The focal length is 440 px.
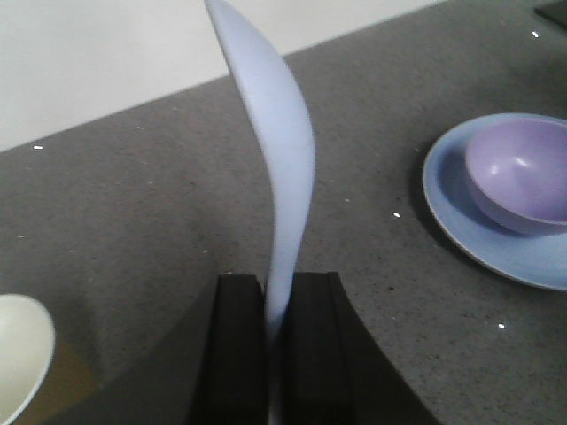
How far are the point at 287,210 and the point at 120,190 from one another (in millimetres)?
463

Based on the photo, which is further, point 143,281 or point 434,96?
point 434,96

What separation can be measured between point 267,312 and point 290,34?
24.18 inches

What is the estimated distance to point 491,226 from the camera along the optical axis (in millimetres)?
436

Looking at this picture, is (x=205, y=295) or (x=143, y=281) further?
(x=143, y=281)

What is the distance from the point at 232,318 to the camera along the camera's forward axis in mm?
95

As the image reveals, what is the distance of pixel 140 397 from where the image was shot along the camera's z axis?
0.066 m

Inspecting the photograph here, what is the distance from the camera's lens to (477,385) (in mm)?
358

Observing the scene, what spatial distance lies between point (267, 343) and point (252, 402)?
18 mm

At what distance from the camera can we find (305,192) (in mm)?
94

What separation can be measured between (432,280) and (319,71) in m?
0.344

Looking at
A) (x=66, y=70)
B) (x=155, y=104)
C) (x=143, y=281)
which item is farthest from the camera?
(x=155, y=104)

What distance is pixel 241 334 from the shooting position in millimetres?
91

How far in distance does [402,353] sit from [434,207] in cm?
14.4

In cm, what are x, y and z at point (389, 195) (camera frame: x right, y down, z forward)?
(12.7, 0.0, 48.0)

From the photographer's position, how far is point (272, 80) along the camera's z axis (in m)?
0.092

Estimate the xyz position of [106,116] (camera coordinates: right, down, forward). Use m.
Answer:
(-0.229, -0.108, 0.606)

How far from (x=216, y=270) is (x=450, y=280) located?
0.225 meters

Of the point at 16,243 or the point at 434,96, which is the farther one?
the point at 434,96

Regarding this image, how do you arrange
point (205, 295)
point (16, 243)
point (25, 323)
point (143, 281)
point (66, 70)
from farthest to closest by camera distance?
point (66, 70)
point (16, 243)
point (143, 281)
point (25, 323)
point (205, 295)

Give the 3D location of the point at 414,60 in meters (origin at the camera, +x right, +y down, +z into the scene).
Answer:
(0.199, -0.190, 0.623)

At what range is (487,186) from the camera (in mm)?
455

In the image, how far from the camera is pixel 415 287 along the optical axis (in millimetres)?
413
